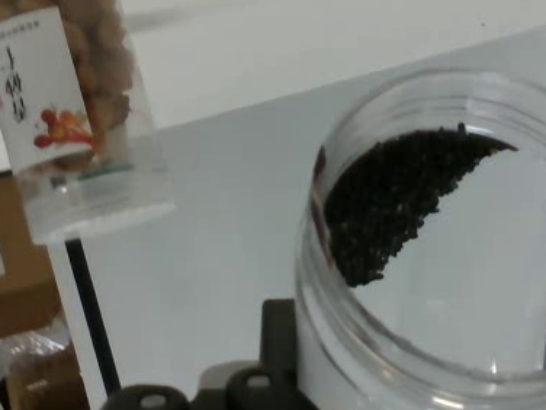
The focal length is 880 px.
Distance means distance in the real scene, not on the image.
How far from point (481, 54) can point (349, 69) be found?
0.226m

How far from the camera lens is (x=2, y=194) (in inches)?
54.33

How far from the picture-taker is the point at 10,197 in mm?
1380

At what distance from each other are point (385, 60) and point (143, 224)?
0.361 metres

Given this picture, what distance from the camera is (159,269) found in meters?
1.036

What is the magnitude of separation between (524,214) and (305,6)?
1.396 ft

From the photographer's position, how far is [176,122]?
86.5 centimetres

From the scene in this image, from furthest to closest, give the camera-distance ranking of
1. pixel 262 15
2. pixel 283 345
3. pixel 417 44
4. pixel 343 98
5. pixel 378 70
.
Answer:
pixel 343 98, pixel 378 70, pixel 417 44, pixel 262 15, pixel 283 345

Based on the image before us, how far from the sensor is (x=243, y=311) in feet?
3.396

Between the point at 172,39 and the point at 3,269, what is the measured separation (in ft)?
2.980

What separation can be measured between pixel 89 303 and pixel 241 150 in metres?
0.254

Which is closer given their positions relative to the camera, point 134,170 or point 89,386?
point 134,170

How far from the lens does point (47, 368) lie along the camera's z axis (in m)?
1.905

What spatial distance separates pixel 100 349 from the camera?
1038 mm

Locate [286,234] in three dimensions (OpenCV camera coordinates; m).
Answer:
(0.016, 0.035, 1.031)

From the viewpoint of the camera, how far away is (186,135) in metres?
1.029

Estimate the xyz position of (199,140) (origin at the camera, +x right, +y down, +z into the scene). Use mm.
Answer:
(-86, -76, 1029)

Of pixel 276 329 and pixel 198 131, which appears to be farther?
pixel 198 131

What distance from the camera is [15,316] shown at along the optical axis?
1.383 m

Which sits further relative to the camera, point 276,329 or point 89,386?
point 89,386

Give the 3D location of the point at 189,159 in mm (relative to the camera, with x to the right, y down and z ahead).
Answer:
(-98, -54, 1030)

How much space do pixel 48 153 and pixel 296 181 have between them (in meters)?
0.679

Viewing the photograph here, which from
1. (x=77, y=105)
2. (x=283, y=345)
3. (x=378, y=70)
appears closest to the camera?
(x=283, y=345)
